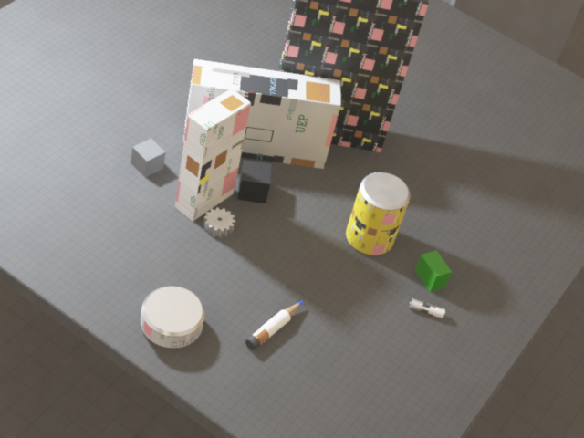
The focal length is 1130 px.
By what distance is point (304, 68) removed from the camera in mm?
1727

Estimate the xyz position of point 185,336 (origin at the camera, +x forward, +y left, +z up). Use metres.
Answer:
(1.499, 0.142, -0.156)

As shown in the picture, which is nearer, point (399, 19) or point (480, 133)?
point (399, 19)

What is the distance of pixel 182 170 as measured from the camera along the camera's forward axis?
1.627 meters

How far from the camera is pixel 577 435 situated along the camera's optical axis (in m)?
2.373

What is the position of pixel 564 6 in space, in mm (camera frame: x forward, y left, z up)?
(2623, -635, 494)

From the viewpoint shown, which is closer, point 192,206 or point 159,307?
point 159,307

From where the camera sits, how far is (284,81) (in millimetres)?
1711

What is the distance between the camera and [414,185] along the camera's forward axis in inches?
71.18

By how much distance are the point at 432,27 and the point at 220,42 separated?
1.350ft

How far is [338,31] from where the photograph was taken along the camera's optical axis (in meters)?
1.671

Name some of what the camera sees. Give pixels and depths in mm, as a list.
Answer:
- battery [427,308]: 1623 mm
- box [212,153]: 1591 mm

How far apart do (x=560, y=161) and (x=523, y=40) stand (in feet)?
2.642

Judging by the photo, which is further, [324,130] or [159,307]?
[324,130]

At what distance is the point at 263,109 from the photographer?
1.705m

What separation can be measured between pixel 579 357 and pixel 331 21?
1200mm

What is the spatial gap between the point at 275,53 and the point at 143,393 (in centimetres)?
75.2

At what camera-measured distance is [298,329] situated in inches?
61.97
